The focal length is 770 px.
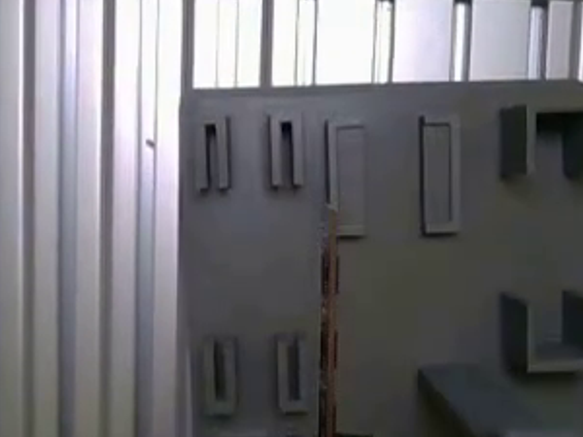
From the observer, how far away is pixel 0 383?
1.271 ft

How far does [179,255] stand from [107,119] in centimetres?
7.8

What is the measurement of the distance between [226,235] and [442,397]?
130 mm

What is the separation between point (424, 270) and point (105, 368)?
6.74 inches

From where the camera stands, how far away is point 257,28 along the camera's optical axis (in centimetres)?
38.9

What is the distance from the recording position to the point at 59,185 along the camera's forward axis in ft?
1.269

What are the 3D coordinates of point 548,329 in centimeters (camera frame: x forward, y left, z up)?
(39.6, -13.2, -5.7)

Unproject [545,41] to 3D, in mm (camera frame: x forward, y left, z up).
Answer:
(400, -129, 90)

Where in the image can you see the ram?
(325,325)

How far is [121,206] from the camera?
38.9 centimetres

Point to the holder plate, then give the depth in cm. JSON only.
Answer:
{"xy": [399, 284], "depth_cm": 39.1}

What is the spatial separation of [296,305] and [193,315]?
5.2 centimetres

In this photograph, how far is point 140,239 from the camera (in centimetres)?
39.2

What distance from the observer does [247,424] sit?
39.0cm

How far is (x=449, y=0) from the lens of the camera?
1.294 feet

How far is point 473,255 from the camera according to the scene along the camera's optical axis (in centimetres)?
39.2
